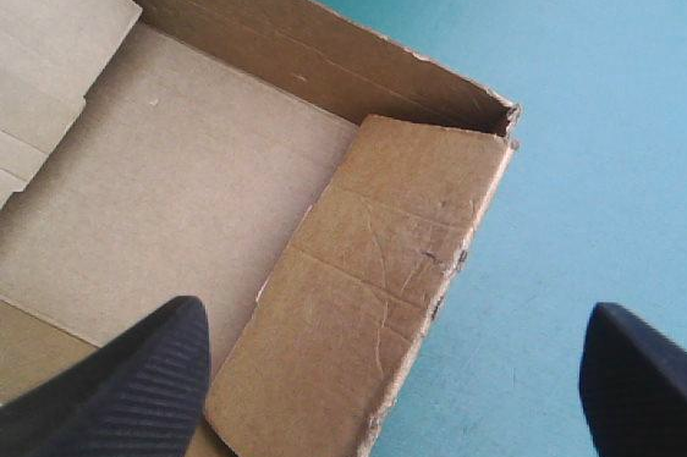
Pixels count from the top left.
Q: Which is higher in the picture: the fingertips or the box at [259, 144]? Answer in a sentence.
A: The box at [259, 144] is higher in the picture.
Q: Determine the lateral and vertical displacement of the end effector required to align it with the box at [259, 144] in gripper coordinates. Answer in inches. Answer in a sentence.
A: It's 3.0 in left and 1.1 in down in the gripper's frame.
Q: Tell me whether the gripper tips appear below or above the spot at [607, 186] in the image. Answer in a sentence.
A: The gripper tips appear below the spot at [607, 186] in the image.
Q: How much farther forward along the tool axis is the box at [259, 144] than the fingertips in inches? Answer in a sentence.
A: The approach depth from the fingertips to the box at [259, 144] is about 9.0 in.
